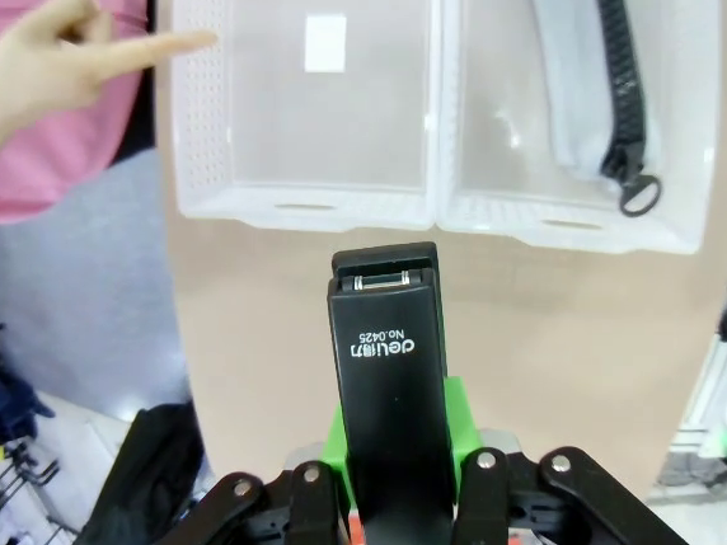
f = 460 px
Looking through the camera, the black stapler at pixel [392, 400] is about 4 inches away.
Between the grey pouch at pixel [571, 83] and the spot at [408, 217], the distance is 7 inches.
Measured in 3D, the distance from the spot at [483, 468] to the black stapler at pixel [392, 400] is 1 inch.
